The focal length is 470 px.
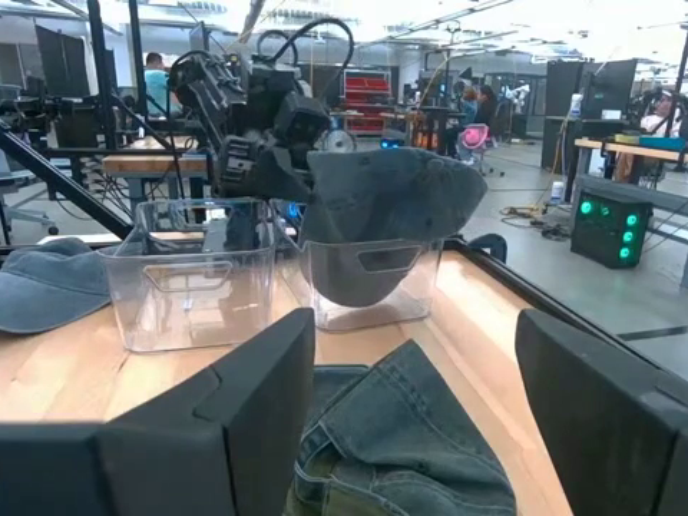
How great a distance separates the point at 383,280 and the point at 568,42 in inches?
198.91

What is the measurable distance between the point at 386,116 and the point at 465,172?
457.2 centimetres

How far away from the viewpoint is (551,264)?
3.39 m

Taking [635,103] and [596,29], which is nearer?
[635,103]

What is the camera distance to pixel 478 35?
474.0 centimetres

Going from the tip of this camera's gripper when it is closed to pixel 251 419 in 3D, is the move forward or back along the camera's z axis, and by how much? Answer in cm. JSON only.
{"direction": "back", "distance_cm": 4.0}

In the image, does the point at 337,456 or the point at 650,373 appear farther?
the point at 337,456

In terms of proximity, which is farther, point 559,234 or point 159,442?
point 559,234

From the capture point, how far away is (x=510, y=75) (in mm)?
4844

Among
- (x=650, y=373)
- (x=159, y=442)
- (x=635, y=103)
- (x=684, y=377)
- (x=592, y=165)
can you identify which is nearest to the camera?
(x=159, y=442)

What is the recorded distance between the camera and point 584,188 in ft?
11.78

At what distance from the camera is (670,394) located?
64mm

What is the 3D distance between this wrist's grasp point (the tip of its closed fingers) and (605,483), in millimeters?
48

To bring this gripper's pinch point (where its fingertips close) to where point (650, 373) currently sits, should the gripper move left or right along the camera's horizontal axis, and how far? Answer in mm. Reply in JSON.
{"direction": "right", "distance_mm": 31}

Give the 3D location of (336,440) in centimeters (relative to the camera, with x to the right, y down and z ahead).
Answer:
(-0.5, 12.7, 32.3)

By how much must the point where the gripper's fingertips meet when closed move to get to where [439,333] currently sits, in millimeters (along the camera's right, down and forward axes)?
(91, 66, 416)

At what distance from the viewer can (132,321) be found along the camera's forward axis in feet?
1.52

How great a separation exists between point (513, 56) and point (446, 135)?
1.07 m

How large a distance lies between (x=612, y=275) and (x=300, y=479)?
11.412ft

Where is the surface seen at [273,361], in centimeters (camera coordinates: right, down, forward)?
(-1.2, 1.7, 7.8)

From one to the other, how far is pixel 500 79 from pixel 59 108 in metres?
4.04

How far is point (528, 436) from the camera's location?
1.190ft

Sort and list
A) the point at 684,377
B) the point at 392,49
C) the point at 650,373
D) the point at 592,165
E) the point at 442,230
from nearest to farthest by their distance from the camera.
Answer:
the point at 650,373, the point at 442,230, the point at 684,377, the point at 592,165, the point at 392,49

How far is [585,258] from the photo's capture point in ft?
11.55

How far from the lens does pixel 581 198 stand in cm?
361.0

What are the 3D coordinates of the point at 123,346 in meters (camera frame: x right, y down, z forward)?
(-0.221, 0.089, 0.484)

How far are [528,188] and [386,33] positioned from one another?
2166 millimetres
